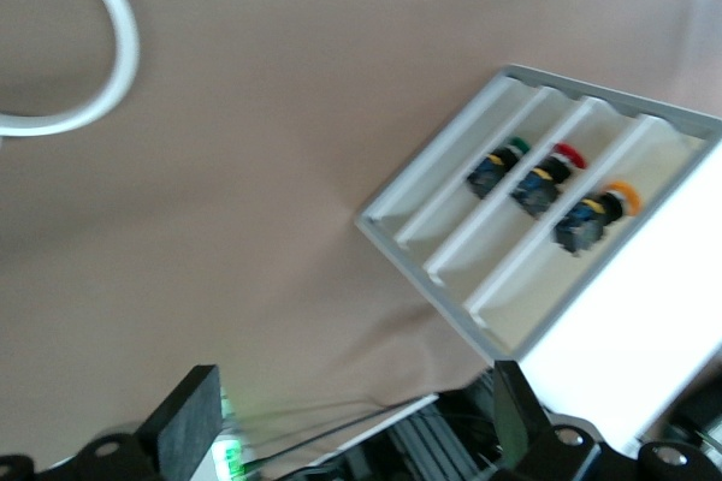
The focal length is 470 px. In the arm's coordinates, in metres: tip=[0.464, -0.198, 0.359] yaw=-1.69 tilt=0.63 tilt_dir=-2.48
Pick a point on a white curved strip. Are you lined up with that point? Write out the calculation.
White curved strip: pixel (118, 83)
Going straight down, the gripper lands at: (204, 99)
Gap right in the image: about -0.067 m
Gap up in the image: about 0.029 m
Image right, in the arm's axes = (cos(yaw), sin(yaw)) = (cos(-1.69), sin(-1.69)) = (-0.119, -0.993)
Image up, in the arm's axes = (-sin(yaw), cos(yaw)) = (0.993, -0.119)
Move = gap right * image right + gap up * image up = -0.067 * (-0.119, -0.993) + 0.029 * (0.993, -0.119) = (0.037, 0.063) m
New position = tip + move = (0.464, -0.198) + (0.037, 0.063) = (0.501, -0.135) m
Length of the move = sqrt(0.037^2 + 0.063^2) = 0.073 m
Lined up (within 0.02 m)? 0.073 >= 0.02, so no
